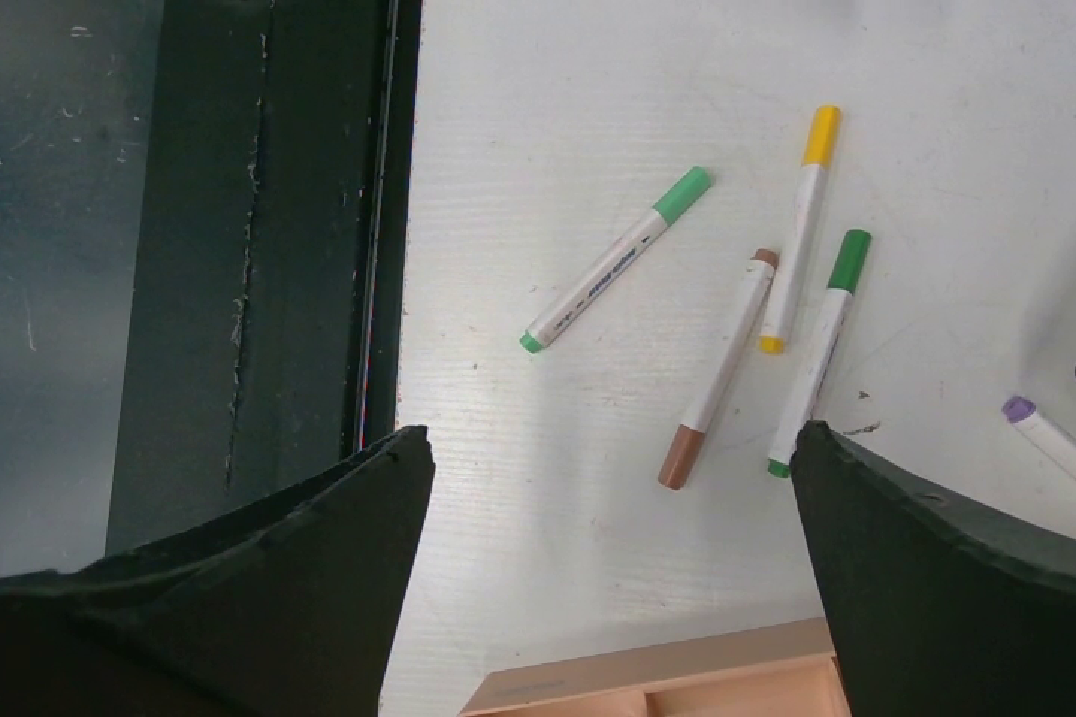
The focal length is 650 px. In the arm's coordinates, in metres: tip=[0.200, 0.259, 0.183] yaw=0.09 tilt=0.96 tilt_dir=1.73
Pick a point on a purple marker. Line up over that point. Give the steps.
Purple marker: pixel (1045, 433)
Going straight down, the gripper lands at: (651, 426)
Offset right in the picture ≈ 0.180 m
Offset up in the picture ≈ -0.004 m
Picture right, in the arm's axes = (cos(yaw), sin(yaw)) = (cos(0.09), sin(0.09)) = (0.996, 0.090)
Picture up, in the arm's axes = (-sin(yaw), cos(yaw)) = (-0.090, 0.996)
Move = offset right * picture right + offset up * picture up = 0.180 * (0.996, 0.090) + (-0.004) * (-0.090, 0.996) = (0.180, 0.012) m
Target = tip + move = (0.200, 0.259) + (0.180, 0.012) = (0.380, 0.271) m
Distance to move = sqrt(0.180^2 + 0.012^2) = 0.180 m
Already lined up (within 0.02 m)? 0.180 >= 0.02, so no
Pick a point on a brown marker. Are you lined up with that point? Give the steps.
Brown marker: pixel (688, 441)
Going straight down, the gripper lands at: (651, 426)
Offset right in the picture ≈ 0.017 m
Offset up in the picture ≈ -0.007 m
Picture right, in the arm's axes = (cos(yaw), sin(yaw)) = (cos(0.09), sin(0.09)) = (0.996, 0.090)
Picture up, in the arm's axes = (-sin(yaw), cos(yaw)) = (-0.090, 0.996)
Move = offset right * picture right + offset up * picture up = 0.017 * (0.996, 0.090) + (-0.007) * (-0.090, 0.996) = (0.018, -0.005) m
Target = tip + move = (0.200, 0.259) + (0.018, -0.005) = (0.218, 0.254) m
Distance to move = sqrt(0.018^2 + (-0.005)^2) = 0.019 m
Lined up (within 0.02 m)? 0.019 < 0.02, so yes
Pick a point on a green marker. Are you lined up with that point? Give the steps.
Green marker: pixel (692, 185)
Going straight down, the gripper lands at: (651, 426)
Offset right in the picture ≈ 0.022 m
Offset up in the picture ≈ 0.118 m
Picture right, in the arm's axes = (cos(yaw), sin(yaw)) = (cos(0.09), sin(0.09)) = (0.996, 0.090)
Picture up, in the arm's axes = (-sin(yaw), cos(yaw)) = (-0.090, 0.996)
Move = offset right * picture right + offset up * picture up = 0.022 * (0.996, 0.090) + 0.118 * (-0.090, 0.996) = (0.011, 0.120) m
Target = tip + move = (0.200, 0.259) + (0.011, 0.120) = (0.211, 0.379) m
Distance to move = sqrt(0.011^2 + 0.120^2) = 0.121 m
Lined up (within 0.02 m)? 0.121 >= 0.02, so no
